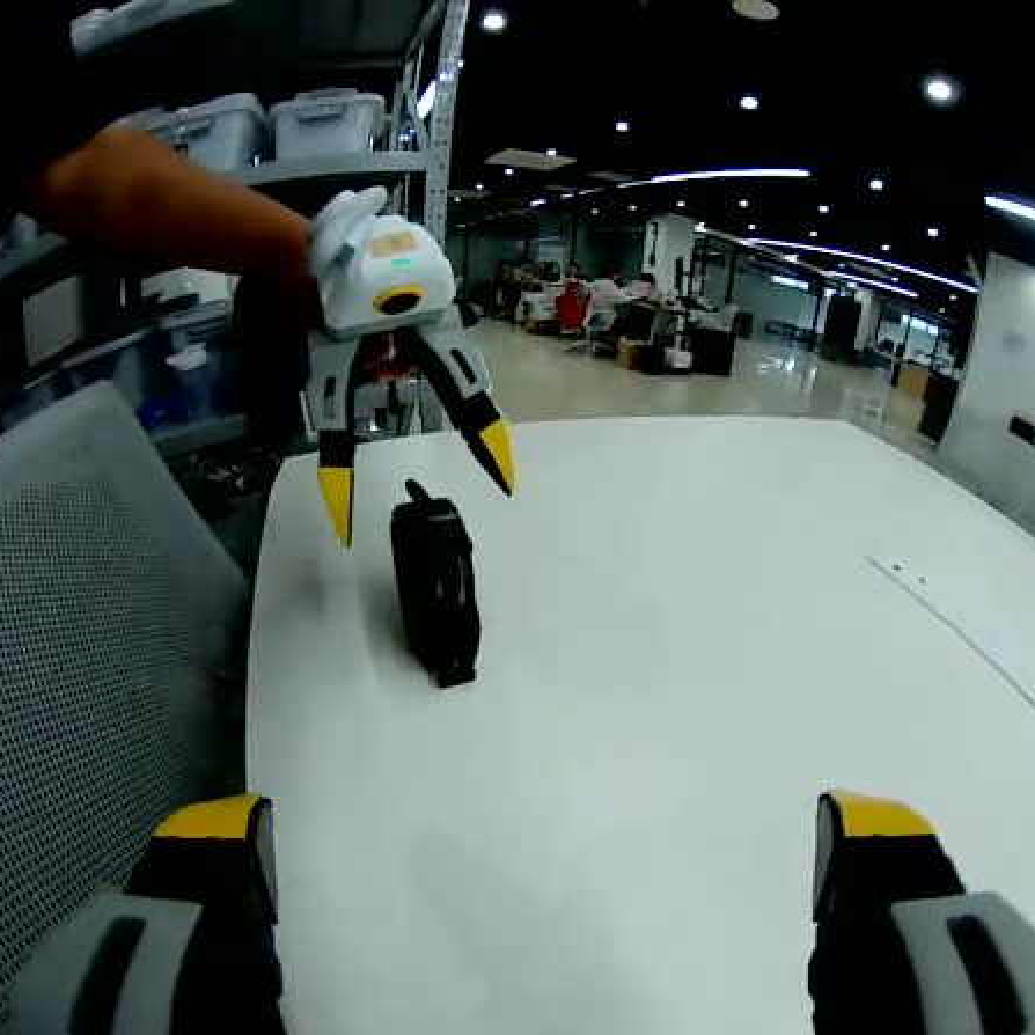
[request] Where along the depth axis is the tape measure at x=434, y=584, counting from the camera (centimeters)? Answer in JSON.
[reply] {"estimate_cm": 27.5}
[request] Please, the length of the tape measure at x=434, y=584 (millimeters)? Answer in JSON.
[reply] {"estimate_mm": 121}
